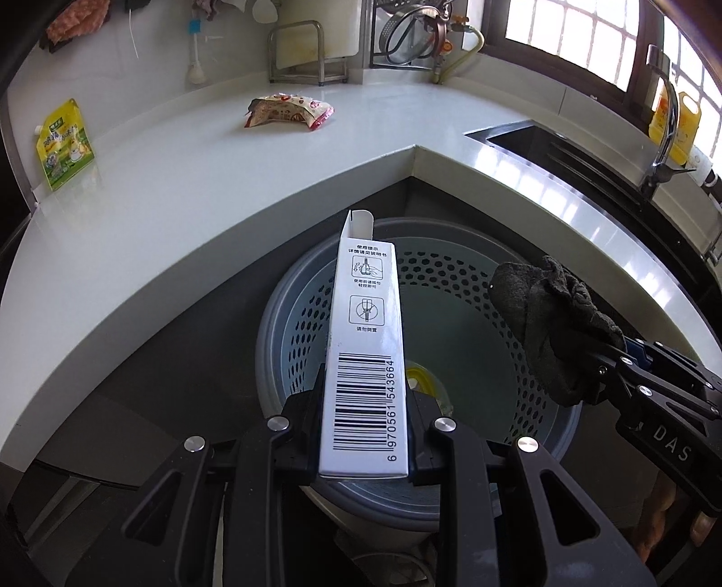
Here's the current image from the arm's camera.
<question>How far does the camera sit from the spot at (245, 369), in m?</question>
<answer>0.240 meters</answer>
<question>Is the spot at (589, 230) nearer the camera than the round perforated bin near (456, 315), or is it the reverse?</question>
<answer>The spot at (589, 230)</answer>
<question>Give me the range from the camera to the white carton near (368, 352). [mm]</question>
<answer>90 millimeters</answer>
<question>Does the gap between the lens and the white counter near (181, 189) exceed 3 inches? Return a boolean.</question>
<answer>True</answer>
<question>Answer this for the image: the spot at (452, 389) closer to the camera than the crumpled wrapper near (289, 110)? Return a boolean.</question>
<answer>False</answer>
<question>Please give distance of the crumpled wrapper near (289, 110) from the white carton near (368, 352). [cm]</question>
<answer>29.9 centimeters</answer>
